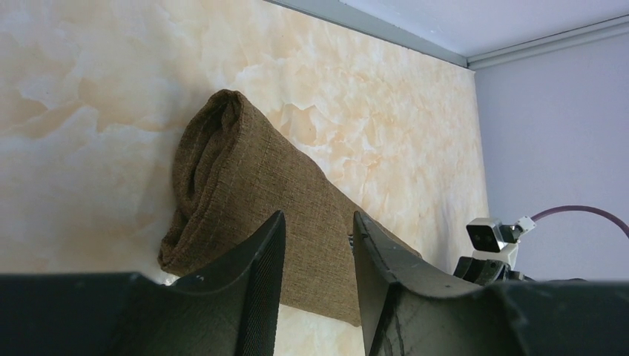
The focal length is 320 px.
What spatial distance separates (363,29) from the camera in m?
0.334

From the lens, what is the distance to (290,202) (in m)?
0.176

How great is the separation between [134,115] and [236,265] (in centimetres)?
9.1

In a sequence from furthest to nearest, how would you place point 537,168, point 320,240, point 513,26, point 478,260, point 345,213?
point 537,168 → point 513,26 → point 478,260 → point 345,213 → point 320,240

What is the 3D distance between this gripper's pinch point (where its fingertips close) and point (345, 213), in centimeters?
7.3

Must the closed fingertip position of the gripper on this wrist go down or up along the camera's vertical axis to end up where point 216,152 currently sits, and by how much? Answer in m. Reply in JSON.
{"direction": "up", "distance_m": 0.031}

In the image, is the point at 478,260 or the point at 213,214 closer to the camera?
the point at 213,214

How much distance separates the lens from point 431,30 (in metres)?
0.476

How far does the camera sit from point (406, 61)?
0.388 m

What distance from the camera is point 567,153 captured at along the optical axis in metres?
0.693

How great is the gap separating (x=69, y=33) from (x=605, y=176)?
0.884 meters

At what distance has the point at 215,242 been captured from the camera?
0.137 meters

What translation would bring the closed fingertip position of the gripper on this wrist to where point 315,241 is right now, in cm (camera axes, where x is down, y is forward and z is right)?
(1.8, 3.9, -0.3)

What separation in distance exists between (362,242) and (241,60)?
0.426 ft

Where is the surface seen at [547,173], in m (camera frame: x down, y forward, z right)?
(-0.009, 0.722, 0.517)

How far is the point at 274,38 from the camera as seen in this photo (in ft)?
0.675

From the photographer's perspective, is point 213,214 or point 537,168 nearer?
point 213,214

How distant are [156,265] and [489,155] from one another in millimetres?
814

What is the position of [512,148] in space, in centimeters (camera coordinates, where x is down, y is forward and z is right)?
(-6.9, 75.2, 45.4)

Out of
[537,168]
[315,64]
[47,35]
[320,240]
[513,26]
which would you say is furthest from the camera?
[537,168]

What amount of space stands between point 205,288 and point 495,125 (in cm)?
84.1

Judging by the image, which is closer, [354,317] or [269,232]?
[269,232]

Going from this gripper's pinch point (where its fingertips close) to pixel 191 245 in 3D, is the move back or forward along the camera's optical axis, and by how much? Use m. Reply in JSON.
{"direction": "back", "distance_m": 0.020}

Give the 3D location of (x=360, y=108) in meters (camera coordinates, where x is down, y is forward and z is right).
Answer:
(-0.063, 0.289, 0.036)

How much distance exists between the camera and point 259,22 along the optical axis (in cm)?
19.6

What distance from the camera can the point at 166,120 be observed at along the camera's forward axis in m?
0.146

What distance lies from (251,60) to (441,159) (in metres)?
0.366
